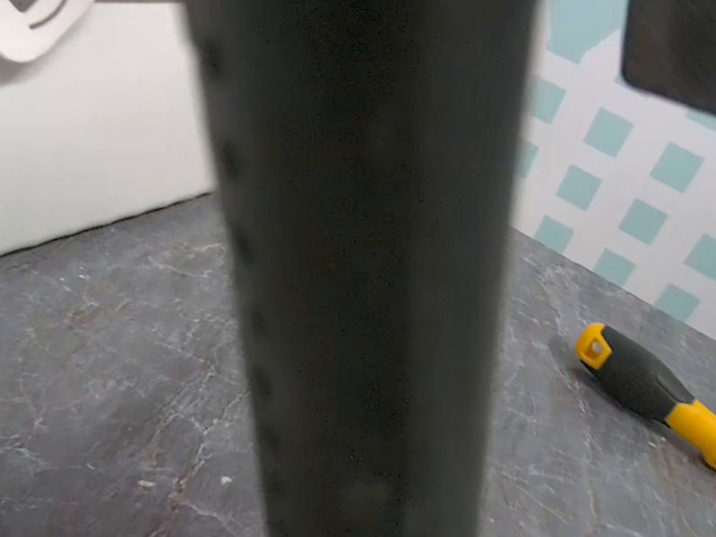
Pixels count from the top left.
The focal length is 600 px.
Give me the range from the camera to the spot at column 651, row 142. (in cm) 48.6 centimeters
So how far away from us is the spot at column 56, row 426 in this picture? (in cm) 23.5 centimeters
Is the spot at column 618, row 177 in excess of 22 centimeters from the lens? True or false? true
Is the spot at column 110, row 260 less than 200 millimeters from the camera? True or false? false
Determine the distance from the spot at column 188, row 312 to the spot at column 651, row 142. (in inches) 15.3 inches
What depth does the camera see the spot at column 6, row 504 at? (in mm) 207 millimeters
